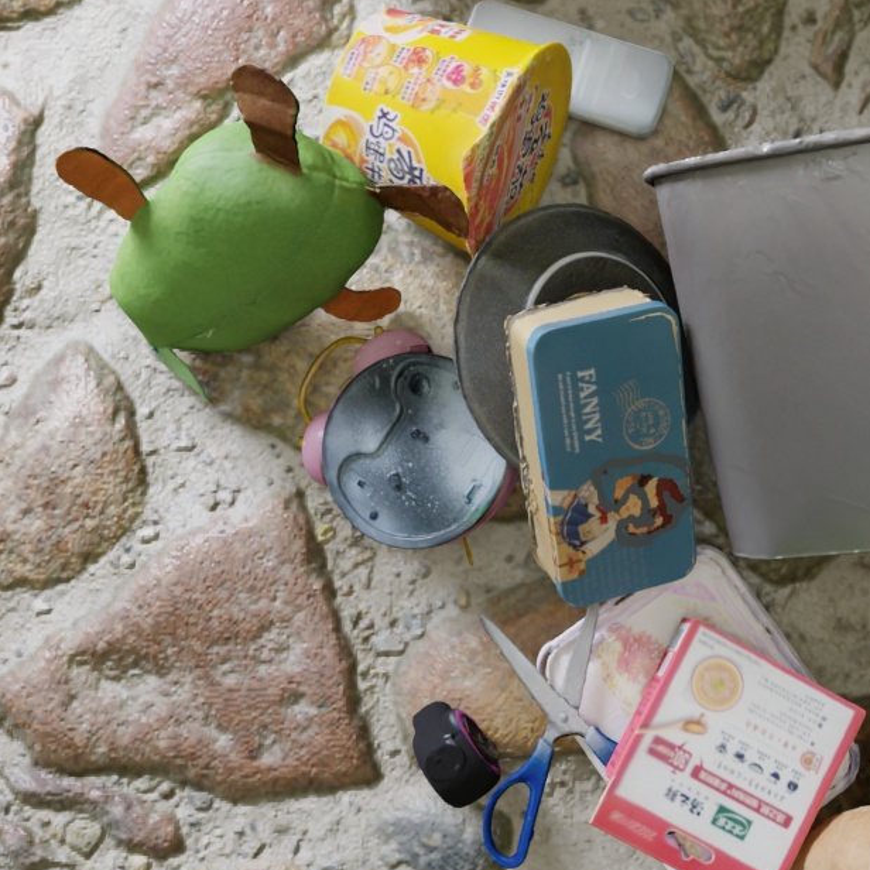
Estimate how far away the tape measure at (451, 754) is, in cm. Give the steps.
Edges: (422, 707), (485, 795)
Physical size: about 6.6 cm
Apparent size = sqrt((485 - 422)^2 + (795 - 707)^2) = 108 px
Focal length: about 1300 px
Depth = focal length * physical size / apparent size = 1300 * 6.6 / 108 = 79.4 cm
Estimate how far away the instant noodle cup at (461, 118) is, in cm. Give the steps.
Edges: (325, 97), (555, 162)
Physical size: about 14.4 cm
Apparent size = sqrt((555 - 325)^2 + (162 - 97)^2) = 239 px
Depth = focal length * physical size / apparent size = 1300 * 14.4 / 239 = 78.3 cm
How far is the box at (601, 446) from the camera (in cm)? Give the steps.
Edges: (593, 292), (617, 597)
Physical size: about 17.0 cm
Apparent size = sqrt((617 - 593)^2 + (597 - 292)^2) = 306 px
Depth = focal length * physical size / apparent size = 1300 * 17.0 / 306 = 72.2 cm
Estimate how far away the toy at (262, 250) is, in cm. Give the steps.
Edges: (141, 334), (447, 188)
Physical size: about 19.6 cm
Apparent size = sqrt((447 - 141)^2 + (334 - 188)^2) = 339 px
Depth = focal length * physical size / apparent size = 1300 * 19.6 / 339 = 75.2 cm
